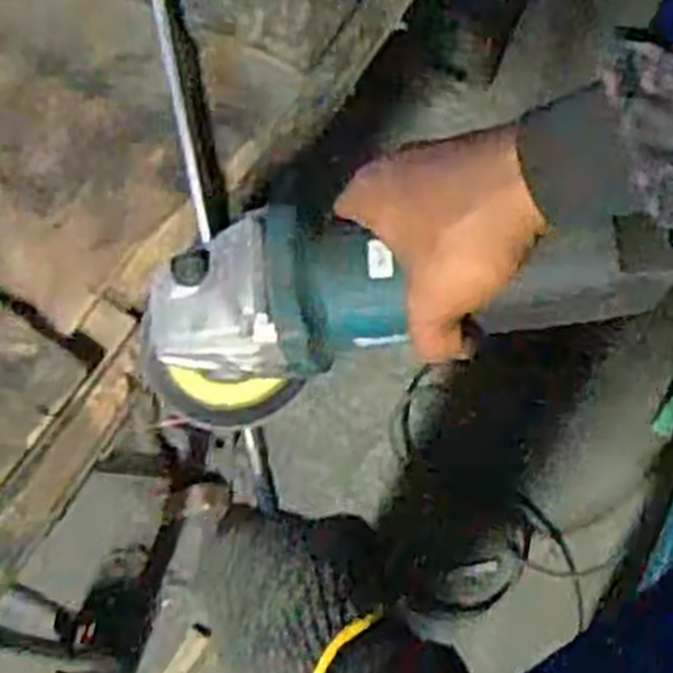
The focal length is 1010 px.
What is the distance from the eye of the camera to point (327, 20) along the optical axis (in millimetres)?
646

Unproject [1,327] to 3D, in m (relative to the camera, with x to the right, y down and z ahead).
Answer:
(-0.176, -0.003, 0.560)

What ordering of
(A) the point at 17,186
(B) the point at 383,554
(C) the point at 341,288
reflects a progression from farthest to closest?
(B) the point at 383,554 → (A) the point at 17,186 → (C) the point at 341,288

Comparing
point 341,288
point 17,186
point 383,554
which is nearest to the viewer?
point 341,288

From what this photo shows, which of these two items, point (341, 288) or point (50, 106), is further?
point (50, 106)

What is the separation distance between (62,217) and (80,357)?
3.43 inches

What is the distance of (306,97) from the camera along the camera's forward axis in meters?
0.634

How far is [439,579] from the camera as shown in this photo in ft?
2.824

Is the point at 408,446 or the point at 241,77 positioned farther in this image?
the point at 408,446

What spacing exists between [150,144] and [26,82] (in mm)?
87

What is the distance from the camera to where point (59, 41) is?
0.653 metres

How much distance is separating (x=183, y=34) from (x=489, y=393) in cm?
44.0

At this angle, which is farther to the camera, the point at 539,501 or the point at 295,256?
the point at 539,501

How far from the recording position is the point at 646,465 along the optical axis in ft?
2.898

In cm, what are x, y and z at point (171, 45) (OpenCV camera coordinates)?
(-9.7, -17.2, 65.0)

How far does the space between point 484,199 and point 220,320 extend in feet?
0.452

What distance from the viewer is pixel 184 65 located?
2.102 ft

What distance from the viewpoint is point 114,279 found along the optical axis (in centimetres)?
57.9

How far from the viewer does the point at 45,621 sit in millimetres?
754

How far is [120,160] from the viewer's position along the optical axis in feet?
2.011

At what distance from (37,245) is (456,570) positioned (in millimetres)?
461

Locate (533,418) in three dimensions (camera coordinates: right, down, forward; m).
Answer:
(0.184, 0.077, 0.930)

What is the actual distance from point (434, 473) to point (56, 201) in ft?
1.461
